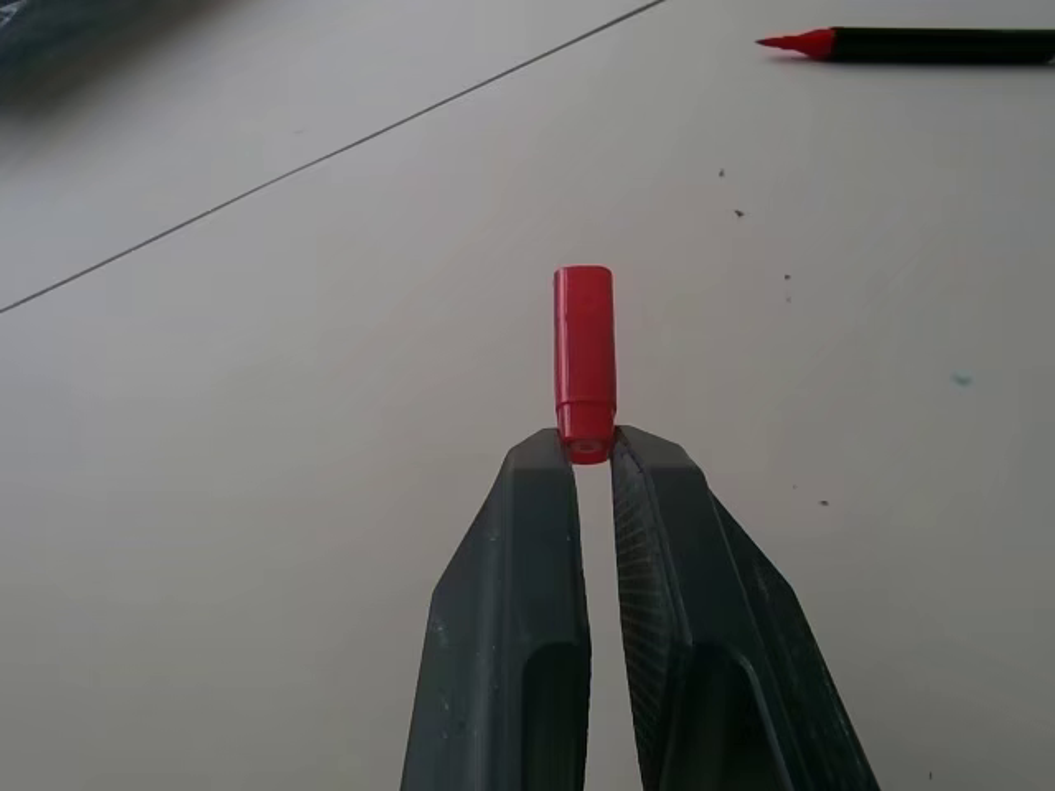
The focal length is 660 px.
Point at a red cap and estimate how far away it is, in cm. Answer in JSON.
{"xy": [584, 313], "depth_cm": 10.2}
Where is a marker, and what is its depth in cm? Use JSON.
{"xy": [851, 45], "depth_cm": 21.7}
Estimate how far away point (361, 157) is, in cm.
20.9
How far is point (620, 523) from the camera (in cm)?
8.6
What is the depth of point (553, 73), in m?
0.23
